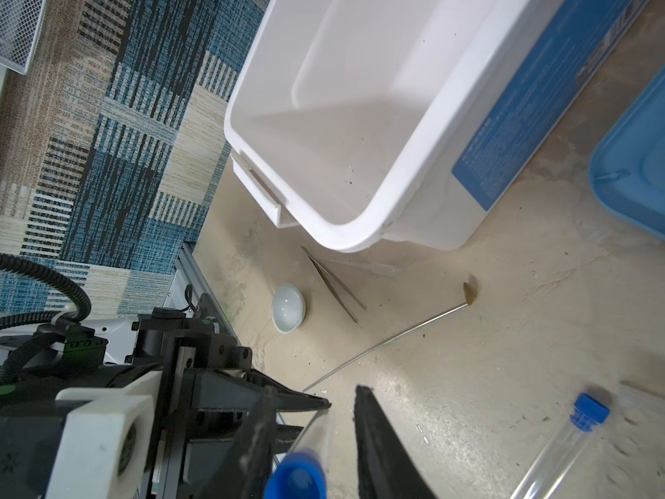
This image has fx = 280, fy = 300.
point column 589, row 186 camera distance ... 8.9 inches
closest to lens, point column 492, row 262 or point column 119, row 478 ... Point column 119, row 478
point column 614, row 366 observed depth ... 8.0 inches
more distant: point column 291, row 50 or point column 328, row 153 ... Point column 328, row 153
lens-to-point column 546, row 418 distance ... 8.6 inches
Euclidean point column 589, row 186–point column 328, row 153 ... 9.5 inches
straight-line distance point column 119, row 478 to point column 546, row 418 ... 10.6 inches
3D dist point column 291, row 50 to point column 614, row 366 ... 14.1 inches
